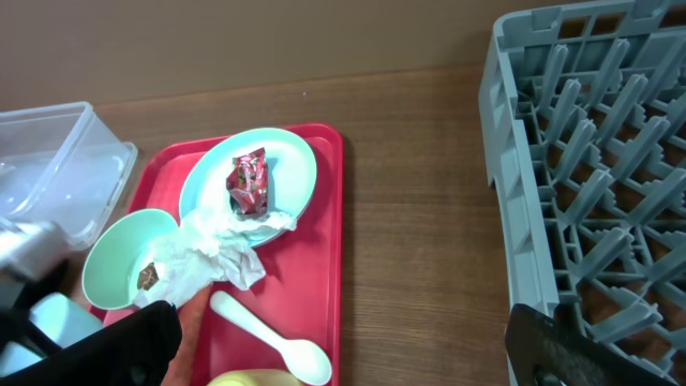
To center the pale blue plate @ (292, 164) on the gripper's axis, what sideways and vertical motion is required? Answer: Left: 0.064 metres; down: 0.084 metres.
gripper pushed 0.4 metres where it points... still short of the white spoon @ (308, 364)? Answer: No.
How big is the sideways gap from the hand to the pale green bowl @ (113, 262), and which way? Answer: Left: 0.273 metres.
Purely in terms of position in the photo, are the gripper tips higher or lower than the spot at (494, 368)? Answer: Higher.
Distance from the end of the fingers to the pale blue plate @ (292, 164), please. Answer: ~0.371 metres.
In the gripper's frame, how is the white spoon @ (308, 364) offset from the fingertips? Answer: Left: 0.029 metres; down: 0.201 metres; forward: 0.149 metres.
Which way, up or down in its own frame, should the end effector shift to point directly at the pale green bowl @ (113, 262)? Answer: Down.
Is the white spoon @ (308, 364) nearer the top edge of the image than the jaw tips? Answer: No.
